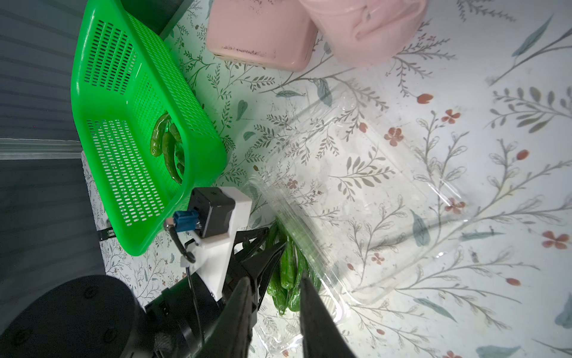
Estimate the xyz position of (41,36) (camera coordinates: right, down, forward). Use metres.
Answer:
(-0.443, -0.243, 0.375)

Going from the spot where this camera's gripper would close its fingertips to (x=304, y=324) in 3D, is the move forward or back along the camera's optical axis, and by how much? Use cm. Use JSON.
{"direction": "back", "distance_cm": 2.2}

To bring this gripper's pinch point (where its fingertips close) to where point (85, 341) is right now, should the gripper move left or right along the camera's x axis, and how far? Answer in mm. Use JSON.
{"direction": "left", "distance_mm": 98}

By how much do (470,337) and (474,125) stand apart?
7.17 inches

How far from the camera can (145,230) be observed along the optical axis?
14.59 inches

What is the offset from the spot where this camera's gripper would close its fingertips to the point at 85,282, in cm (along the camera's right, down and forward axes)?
(-11.3, 0.8, 2.2)

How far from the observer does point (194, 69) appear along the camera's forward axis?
1.177 feet

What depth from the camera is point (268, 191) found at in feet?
0.971

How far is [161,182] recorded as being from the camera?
0.431 m

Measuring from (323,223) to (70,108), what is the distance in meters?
0.724

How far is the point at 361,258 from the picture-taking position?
0.767 feet

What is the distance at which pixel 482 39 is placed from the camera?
16.7cm

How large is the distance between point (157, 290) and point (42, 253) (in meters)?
0.407

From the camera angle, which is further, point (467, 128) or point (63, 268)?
point (63, 268)

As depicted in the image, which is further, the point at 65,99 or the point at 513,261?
the point at 65,99

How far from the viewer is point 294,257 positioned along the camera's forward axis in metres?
0.264

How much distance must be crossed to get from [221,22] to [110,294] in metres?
0.309

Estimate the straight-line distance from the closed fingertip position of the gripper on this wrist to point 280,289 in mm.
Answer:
199

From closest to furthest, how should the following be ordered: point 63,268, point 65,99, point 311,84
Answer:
point 311,84 < point 65,99 < point 63,268

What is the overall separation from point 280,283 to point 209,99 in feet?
0.964

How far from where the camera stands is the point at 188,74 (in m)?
0.368

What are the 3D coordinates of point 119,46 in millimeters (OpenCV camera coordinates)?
(-312, -238, 396)

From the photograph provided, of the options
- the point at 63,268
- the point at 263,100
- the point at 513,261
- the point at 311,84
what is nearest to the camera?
the point at 513,261

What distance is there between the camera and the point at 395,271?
0.710 ft

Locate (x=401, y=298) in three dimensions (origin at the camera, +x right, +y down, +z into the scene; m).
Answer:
(0.134, 0.123, 0.215)

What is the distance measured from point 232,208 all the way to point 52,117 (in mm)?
718

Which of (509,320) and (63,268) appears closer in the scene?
(509,320)
